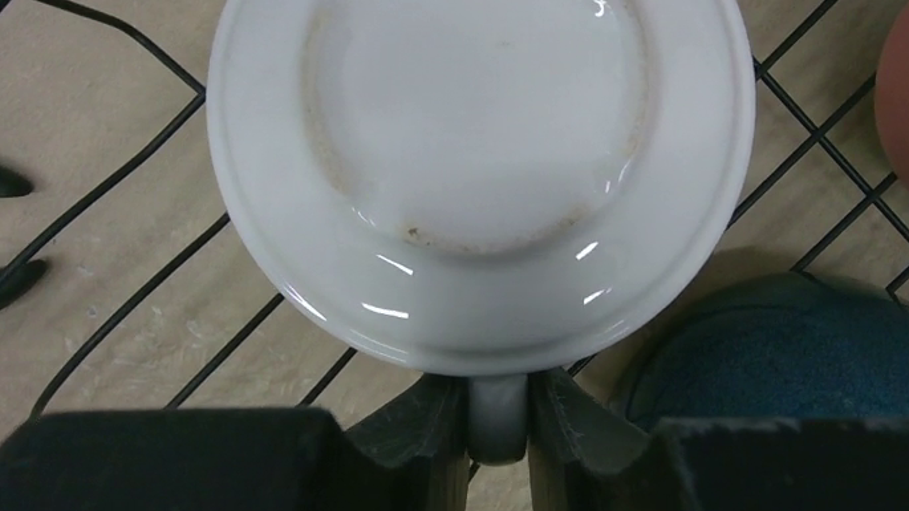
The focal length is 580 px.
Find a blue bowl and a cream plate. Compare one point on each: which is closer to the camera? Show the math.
Blue bowl: pixel (799, 347), depth: about 14.3 cm
Cream plate: pixel (482, 85), depth: about 10.5 cm
Compare the depths: 10.5 < 14.3
Answer: cream plate
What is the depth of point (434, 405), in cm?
9.4
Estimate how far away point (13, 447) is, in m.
0.03
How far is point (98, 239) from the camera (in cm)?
18.1
